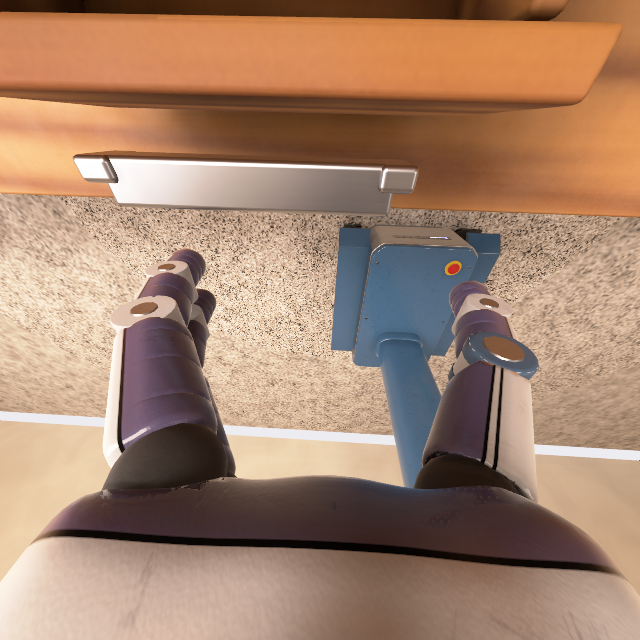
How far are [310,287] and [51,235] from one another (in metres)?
1.136

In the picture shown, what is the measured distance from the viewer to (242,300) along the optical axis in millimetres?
1154

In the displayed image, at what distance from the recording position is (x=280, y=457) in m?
2.067

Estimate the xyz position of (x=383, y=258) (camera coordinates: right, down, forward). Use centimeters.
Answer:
(19.3, -18.7, 69.3)

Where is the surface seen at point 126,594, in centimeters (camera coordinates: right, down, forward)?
(-1.9, 2.7, 2.2)

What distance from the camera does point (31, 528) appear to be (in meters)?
1.671

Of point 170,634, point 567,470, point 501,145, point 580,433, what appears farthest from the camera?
point 567,470

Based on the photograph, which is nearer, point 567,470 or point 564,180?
point 564,180

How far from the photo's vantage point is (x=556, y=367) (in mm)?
1356

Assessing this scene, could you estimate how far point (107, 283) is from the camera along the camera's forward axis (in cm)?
112.9

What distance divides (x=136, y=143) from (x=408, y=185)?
18.5 cm

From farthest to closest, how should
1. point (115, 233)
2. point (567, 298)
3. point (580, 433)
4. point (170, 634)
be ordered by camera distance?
point (580, 433) → point (567, 298) → point (115, 233) → point (170, 634)

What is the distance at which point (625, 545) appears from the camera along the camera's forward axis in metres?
1.673

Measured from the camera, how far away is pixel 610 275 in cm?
96.9

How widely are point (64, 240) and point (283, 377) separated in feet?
4.173

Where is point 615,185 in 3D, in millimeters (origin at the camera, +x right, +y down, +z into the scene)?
(198, -90, 153)

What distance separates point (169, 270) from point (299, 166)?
0.067 meters

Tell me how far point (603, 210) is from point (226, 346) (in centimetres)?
146.5

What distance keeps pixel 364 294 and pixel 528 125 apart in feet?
2.156

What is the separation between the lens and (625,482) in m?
1.978

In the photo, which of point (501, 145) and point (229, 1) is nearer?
point (229, 1)

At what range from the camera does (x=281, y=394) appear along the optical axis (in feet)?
5.574

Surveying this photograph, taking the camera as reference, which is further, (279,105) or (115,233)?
(115,233)
